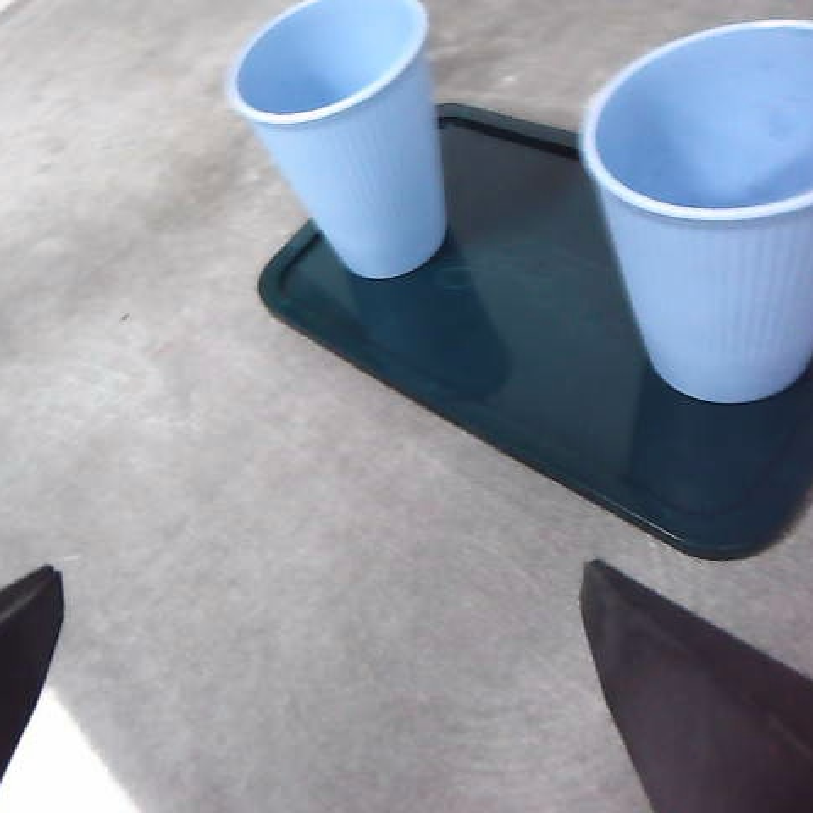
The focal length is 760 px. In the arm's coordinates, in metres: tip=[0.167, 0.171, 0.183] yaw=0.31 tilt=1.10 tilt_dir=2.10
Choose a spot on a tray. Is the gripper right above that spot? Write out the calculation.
Tray: pixel (508, 334)
Going straight down, the gripper lands at: (521, 805)
Offset right in the image ~ 0.027 m
Offset up in the image ~ 0.182 m
Image right, in the arm's axes = (cos(yaw), sin(yaw)) = (cos(0.31), sin(0.31)) = (0.952, 0.305)
Image up, in the arm's axes = (-sin(yaw), cos(yaw)) = (-0.305, 0.952)
Move = offset right * image right + offset up * image up = 0.027 * (0.952, 0.305) + 0.182 * (-0.305, 0.952) = (-0.030, 0.181) m
Goal = tip + move = (0.167, 0.171) + (-0.030, 0.181) = (0.137, 0.352) m
Distance to move = sqrt((-0.030)**2 + 0.181**2) = 0.183 m
Lined up (within 0.02 m)? 0.183 >= 0.02, so no
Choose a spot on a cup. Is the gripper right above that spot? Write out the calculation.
Cup: pixel (332, 83)
Going straight down, the gripper lands at: (521, 805)
Offset right in the image ~ -0.022 m
Offset up in the image ~ 0.284 m
Image right, in the arm's axes = (cos(yaw), sin(yaw)) = (cos(0.31), sin(0.31)) = (0.952, 0.305)
Image up, in the arm's axes = (-sin(yaw), cos(yaw)) = (-0.305, 0.952)
Move = offset right * image right + offset up * image up = -0.022 * (0.952, 0.305) + 0.284 * (-0.305, 0.952) = (-0.108, 0.264) m
Goal = tip + move = (0.167, 0.171) + (-0.108, 0.264) = (0.059, 0.435) m
Distance to move = sqrt((-0.108)**2 + 0.264**2) = 0.285 m
Lined up (within 0.02 m)? 0.285 >= 0.02, so no
